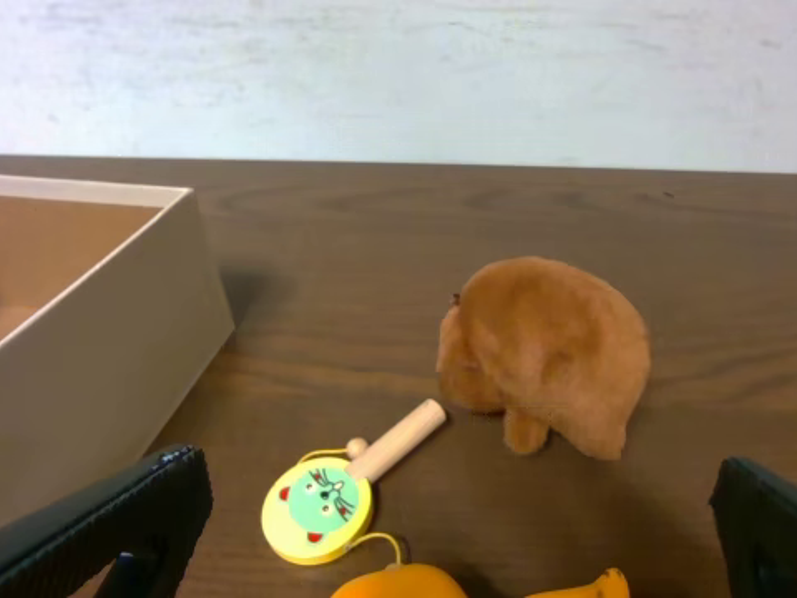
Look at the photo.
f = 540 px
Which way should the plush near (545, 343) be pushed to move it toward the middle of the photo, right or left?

Left

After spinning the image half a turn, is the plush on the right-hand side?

No

